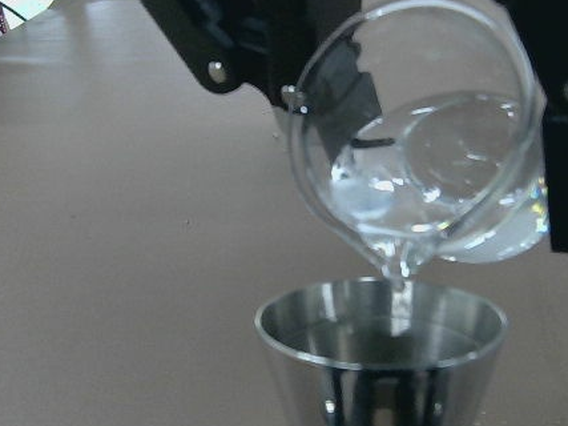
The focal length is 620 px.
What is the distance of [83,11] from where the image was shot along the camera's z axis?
3.581 ft

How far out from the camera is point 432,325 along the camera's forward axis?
0.131m

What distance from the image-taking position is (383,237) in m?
0.124

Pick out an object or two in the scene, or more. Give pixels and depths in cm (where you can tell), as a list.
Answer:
- metal cup [381,394]: 10.0 cm
- glass beaker [419,136]

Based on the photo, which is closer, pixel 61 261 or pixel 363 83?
pixel 363 83

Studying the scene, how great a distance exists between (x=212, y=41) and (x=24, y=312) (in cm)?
31.8

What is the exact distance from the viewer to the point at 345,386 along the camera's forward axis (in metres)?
0.101

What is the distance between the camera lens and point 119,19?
1.028 m

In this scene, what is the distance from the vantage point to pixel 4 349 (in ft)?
1.239

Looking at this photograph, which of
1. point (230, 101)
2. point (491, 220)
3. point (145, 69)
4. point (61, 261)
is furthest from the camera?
point (145, 69)

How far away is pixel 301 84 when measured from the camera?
13.2cm

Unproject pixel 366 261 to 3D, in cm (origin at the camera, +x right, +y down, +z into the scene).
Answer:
(5.6, 3.3, 41.4)

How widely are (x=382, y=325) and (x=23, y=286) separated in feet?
1.162

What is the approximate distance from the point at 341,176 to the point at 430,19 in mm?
37

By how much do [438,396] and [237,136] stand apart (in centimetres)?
51.6

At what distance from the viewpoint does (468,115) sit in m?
0.123

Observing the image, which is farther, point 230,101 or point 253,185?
point 230,101

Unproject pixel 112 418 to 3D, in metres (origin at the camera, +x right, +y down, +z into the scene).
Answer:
(-0.087, 0.105, 0.325)
